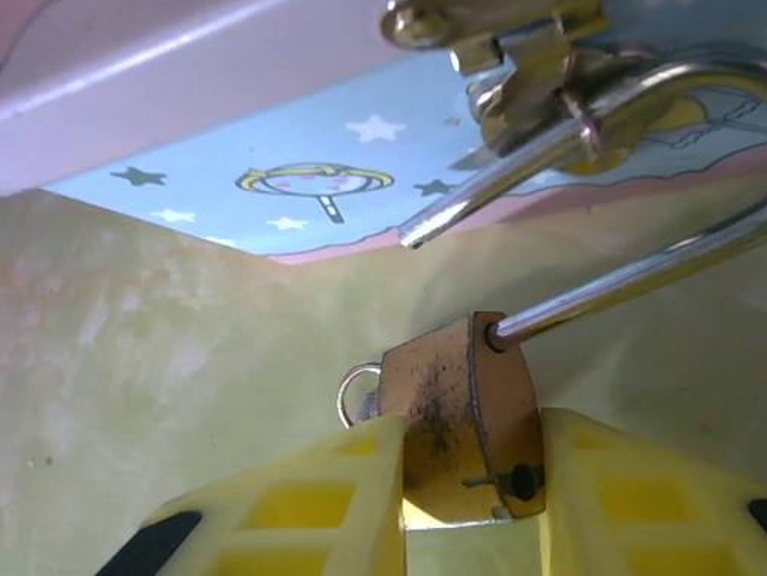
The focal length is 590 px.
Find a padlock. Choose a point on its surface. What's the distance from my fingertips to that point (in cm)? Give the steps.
Where the fingertips would meet: pixel (473, 445), depth: about 9.3 cm
Padlock: pixel (459, 418), depth: about 8.2 cm
Ahead = object depth - fingertip depth = 8.2 - 9.3 = -1.1 cm
Right of the fingertips: about -0.2 cm
Down from the fingertips: about -0.8 cm
Straight-line distance = sqrt(ahead^2 + right^2 + down^2) = sqrt((-1.1)^2 + (-0.2)^2 + (-0.8)^2) = 1.4 cm
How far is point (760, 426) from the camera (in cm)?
8.8
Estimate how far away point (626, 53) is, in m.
0.064
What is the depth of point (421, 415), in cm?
8.7
